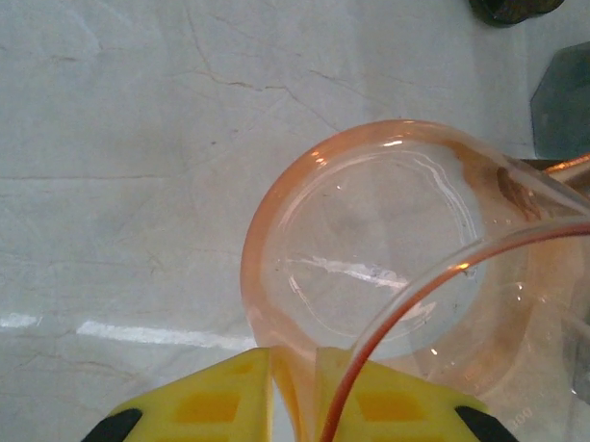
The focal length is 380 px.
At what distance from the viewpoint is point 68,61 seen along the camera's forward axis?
154 millimetres

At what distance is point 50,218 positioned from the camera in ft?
0.527

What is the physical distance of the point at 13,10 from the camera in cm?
14.6

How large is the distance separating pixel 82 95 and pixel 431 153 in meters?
0.180

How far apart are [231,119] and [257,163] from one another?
2.4 cm

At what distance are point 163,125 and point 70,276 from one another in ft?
0.260

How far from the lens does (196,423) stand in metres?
0.063

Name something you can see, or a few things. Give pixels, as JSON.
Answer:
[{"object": "orange see-through dripper", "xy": [376, 244]}]

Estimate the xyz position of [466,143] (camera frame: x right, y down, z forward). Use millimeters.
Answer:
(104, -47, 228)

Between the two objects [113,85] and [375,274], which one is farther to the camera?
[375,274]

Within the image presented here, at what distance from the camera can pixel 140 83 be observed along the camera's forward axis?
16.5 centimetres

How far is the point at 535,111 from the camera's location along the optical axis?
24.6cm

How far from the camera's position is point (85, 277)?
0.169m

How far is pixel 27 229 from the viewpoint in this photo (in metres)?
0.158

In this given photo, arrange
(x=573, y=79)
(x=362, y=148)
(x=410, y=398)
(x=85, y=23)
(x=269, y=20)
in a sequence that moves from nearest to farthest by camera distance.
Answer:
(x=410, y=398), (x=85, y=23), (x=269, y=20), (x=362, y=148), (x=573, y=79)

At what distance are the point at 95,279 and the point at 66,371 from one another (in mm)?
45

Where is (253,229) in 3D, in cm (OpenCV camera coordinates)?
(-2.1, 0.4, 19.3)

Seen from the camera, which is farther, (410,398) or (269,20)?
(269,20)
